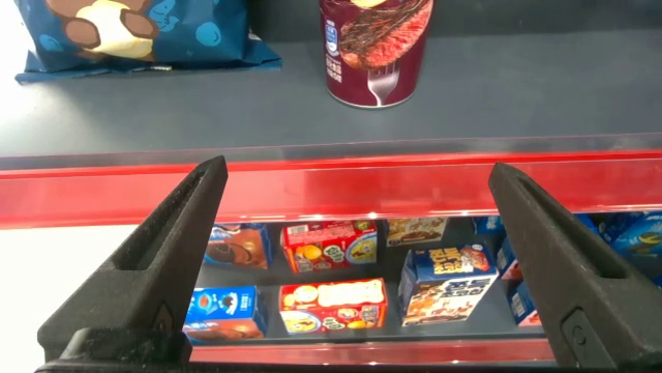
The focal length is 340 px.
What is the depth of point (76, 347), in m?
0.061
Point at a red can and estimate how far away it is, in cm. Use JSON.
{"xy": [375, 29], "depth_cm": 18.5}
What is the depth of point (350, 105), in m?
0.225
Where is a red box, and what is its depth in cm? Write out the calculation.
Location: (343, 305)
Edges: (279, 310), (387, 302)
Size in pixels = √((387 - 279)² + (310 - 302)²) = 108 px
Real size ≈ 14.4 cm
Distance from the camera = focal length · real size / size in pixels = 340 · 14.4 / 108 = 45.3 cm
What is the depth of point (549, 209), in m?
0.097
